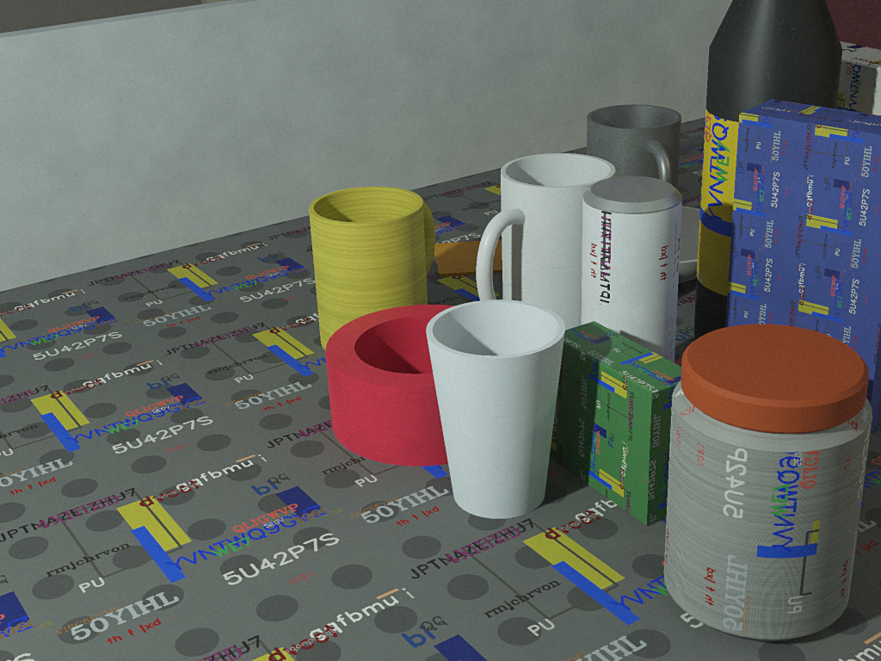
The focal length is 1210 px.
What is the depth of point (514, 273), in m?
0.77
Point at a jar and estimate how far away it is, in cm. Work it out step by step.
Location: (766, 479)
Edge pixels: (759, 640), (776, 324)
Size in the image = sqrt((776 - 759)^2 + (640 - 324)^2) = 316 px
Real size ≈ 13.4 cm
Depth = focal length * real size / size in the image = 1210 * 13.4 / 316 = 51.3 cm
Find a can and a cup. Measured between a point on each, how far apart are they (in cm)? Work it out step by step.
Can: at (632, 259), depth ≈ 63.9 cm
Cup: at (496, 401), depth ≈ 57.1 cm
Offset across the image ≈ 10.4 cm
Depth offset = 63.9 - 57.1 = 6.8 cm
Straight-line distance = sqrt(offset across the image^2 + depth offset^2) = sqrt(10.4^2 + 6.8^2) = 12.4 cm
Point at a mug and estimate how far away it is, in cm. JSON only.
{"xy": [369, 252], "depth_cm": 74.3}
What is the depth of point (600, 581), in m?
0.56
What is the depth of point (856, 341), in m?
0.65
